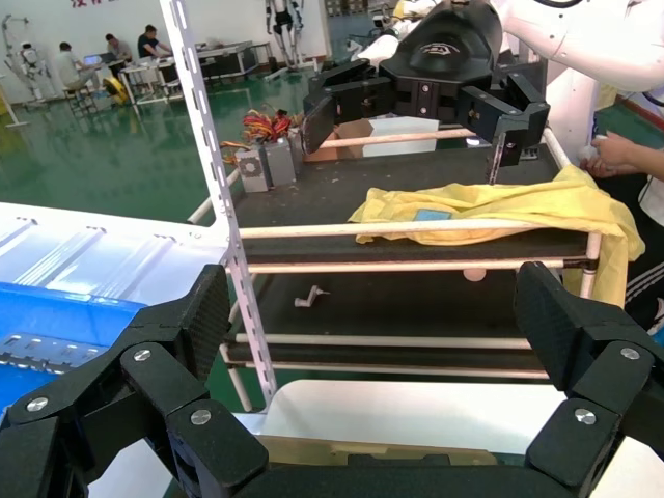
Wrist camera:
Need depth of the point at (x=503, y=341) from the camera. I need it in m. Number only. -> 1.319
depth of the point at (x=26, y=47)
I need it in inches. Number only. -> 235.9
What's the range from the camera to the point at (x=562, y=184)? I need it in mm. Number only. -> 1103
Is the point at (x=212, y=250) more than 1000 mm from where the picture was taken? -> No
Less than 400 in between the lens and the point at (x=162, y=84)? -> Yes
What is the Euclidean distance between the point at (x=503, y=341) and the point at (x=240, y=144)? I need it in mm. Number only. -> 1085
